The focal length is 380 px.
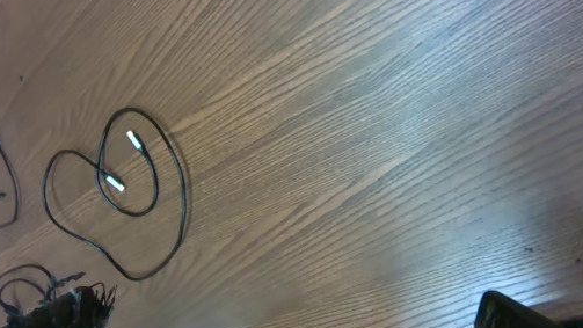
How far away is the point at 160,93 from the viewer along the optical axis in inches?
19.63

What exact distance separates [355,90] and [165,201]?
1.023ft

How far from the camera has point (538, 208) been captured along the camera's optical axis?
1.102ft

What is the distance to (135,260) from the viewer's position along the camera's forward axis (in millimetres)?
586

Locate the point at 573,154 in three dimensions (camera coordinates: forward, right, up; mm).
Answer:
(317, 241, 8)

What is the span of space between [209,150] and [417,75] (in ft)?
0.871

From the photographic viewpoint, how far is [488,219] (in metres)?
0.356

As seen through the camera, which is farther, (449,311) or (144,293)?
(144,293)

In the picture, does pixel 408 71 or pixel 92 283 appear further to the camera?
pixel 92 283

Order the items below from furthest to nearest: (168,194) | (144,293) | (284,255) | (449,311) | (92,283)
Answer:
(92,283), (144,293), (168,194), (284,255), (449,311)

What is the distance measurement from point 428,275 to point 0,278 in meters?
0.856

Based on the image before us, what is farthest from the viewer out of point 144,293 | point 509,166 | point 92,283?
point 92,283

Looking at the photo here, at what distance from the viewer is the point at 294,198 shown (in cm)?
44.2

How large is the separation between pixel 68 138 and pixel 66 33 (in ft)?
0.523

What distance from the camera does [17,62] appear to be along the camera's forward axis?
615 mm

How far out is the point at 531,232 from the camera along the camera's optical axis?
1.123ft

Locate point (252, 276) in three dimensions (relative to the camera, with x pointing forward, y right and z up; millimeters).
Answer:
(493, -52, -148)

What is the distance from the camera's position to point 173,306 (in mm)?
570

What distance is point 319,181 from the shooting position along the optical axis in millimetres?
425

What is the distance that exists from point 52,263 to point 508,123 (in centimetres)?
75.7

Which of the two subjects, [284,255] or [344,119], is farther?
[284,255]

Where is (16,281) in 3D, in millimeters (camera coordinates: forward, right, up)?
(753, -555, -237)

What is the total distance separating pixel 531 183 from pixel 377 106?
15.7 cm
